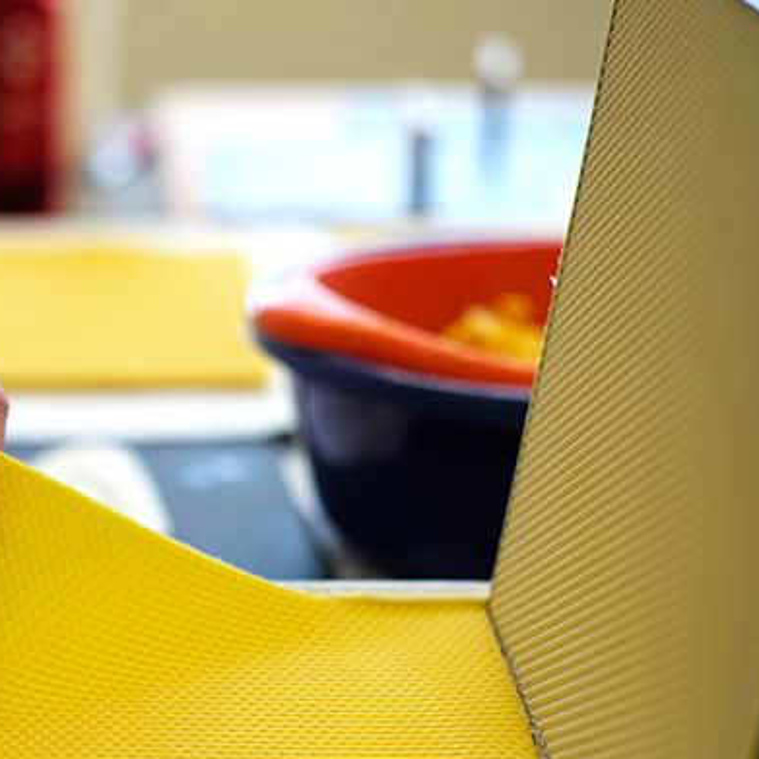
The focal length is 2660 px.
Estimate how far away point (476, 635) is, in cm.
128.7
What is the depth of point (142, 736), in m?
1.20
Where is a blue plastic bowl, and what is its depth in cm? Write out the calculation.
Pixel: (408, 461)
Endpoints: (259, 330), (497, 544)
Size in the image = √((497 - 259)² + (544 - 330)²) = 320 px
Physical size ≈ 19.3 cm
Depth = focal length · physical size / size in the image = 2660 · 19.3 / 320 = 160.4 cm
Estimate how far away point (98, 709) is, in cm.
122.3
